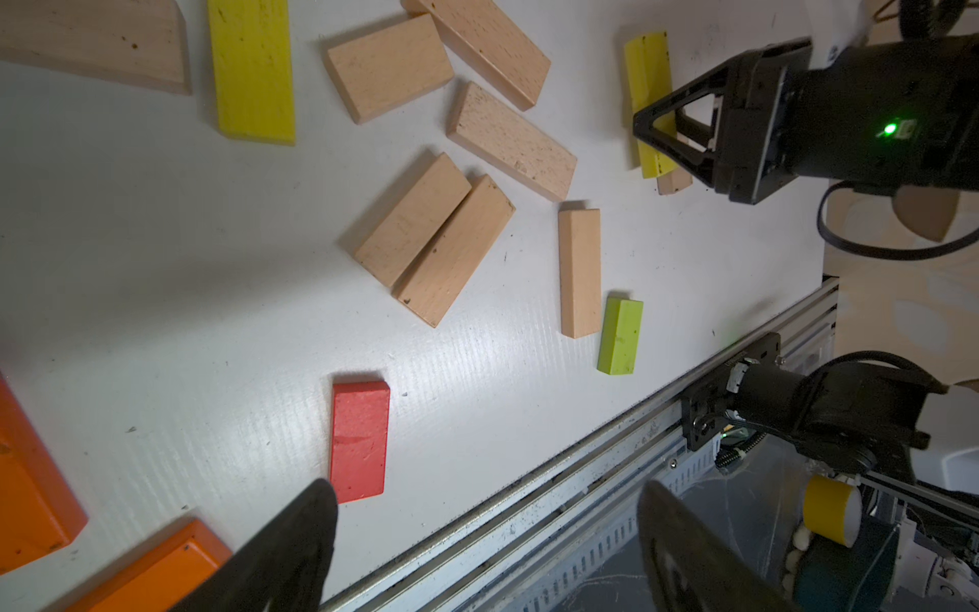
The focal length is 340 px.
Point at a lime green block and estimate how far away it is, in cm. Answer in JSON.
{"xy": [623, 311], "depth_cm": 27.8}
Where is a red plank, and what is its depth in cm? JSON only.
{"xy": [362, 400], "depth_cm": 18.5}
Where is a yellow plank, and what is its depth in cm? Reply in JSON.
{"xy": [249, 24], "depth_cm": 14.2}
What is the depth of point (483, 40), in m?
0.191
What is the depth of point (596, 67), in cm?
24.7
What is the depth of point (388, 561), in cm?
22.0
